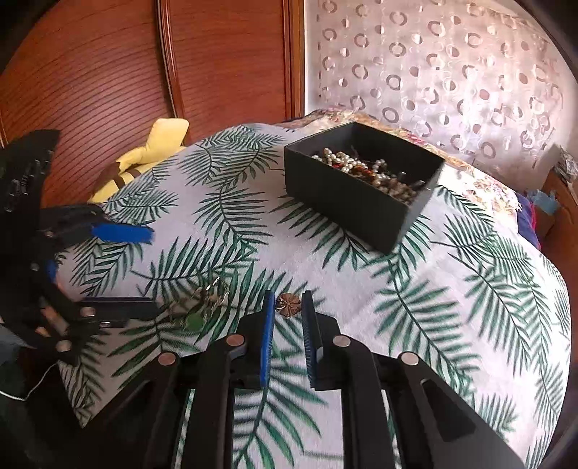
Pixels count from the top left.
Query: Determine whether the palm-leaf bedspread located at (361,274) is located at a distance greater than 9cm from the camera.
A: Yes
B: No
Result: A
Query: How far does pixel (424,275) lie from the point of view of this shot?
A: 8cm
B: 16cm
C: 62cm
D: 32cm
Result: B
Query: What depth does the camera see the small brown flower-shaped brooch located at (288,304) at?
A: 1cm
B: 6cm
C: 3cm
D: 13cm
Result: D
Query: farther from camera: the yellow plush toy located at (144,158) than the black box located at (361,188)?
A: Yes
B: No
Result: A
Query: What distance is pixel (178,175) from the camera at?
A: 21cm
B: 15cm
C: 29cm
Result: C
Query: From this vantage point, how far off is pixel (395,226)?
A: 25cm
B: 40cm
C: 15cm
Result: C
